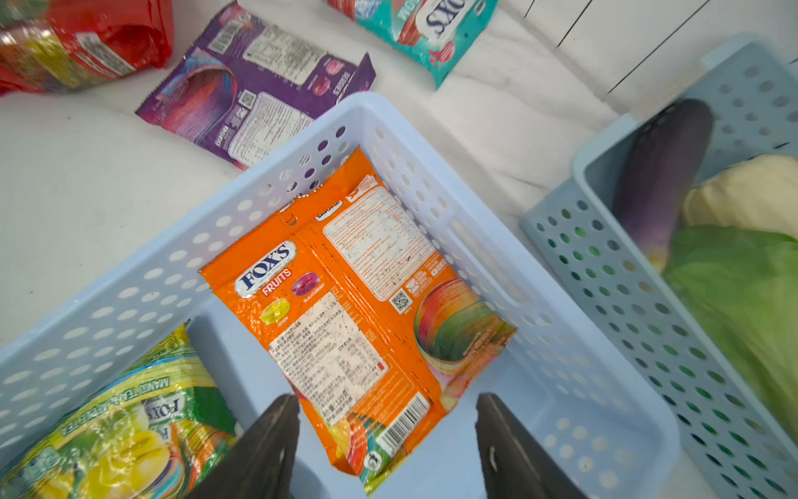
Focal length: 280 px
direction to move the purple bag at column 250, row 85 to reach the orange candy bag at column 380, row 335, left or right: right
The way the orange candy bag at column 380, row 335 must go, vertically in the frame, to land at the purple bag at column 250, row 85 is up.
